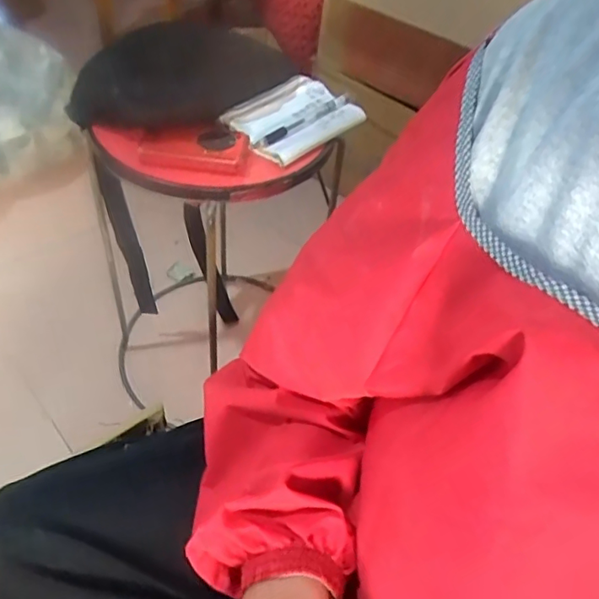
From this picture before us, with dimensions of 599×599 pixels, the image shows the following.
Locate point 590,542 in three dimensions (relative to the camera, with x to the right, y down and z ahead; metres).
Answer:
(0.094, 0.079, 0.178)

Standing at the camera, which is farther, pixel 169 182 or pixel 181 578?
pixel 169 182

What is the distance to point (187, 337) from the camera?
103.1 cm

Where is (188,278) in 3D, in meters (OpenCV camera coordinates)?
(-0.226, -0.042, 1.119)

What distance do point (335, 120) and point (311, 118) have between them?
0.091ft

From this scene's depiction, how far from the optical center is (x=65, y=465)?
492mm

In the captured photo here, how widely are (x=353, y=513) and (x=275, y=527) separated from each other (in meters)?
0.057

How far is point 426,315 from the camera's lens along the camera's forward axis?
279 millimetres

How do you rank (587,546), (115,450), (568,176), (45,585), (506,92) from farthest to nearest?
(115,450) → (45,585) → (506,92) → (568,176) → (587,546)

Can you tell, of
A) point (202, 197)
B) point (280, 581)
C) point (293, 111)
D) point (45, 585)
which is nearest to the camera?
point (280, 581)

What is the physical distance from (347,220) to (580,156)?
0.150m

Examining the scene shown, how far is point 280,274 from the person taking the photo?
45.82 inches

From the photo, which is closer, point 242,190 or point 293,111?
point 242,190

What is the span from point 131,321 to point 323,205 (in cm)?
44.2

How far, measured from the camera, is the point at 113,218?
809 mm

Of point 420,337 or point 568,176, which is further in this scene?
point 420,337

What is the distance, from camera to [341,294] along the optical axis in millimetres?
310

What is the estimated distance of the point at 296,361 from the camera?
0.355 meters

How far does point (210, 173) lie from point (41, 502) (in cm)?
34.5

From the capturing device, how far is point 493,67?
0.917 feet

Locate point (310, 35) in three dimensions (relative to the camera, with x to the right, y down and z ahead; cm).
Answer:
(2.7, -66.7, 138.8)

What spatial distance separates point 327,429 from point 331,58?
0.941 m

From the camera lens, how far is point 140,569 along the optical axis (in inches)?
17.00
